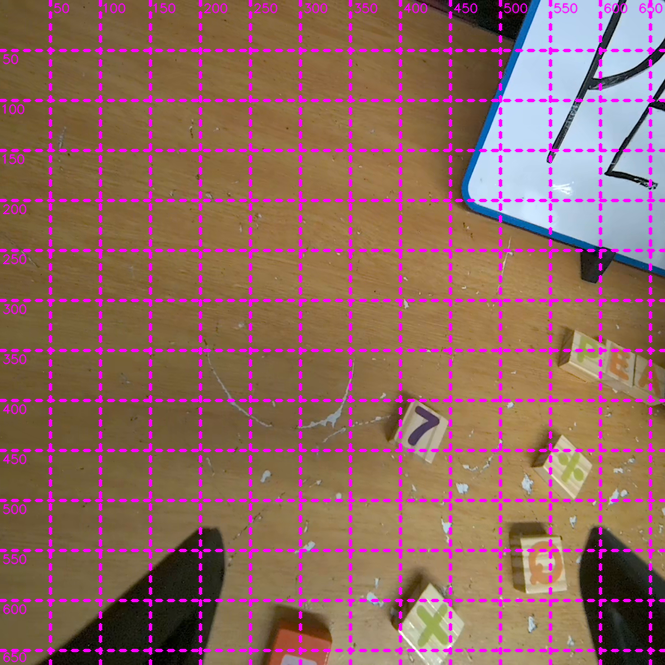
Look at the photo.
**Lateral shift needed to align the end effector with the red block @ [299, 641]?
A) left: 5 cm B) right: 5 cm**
A

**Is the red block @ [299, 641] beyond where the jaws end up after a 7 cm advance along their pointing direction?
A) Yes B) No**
B

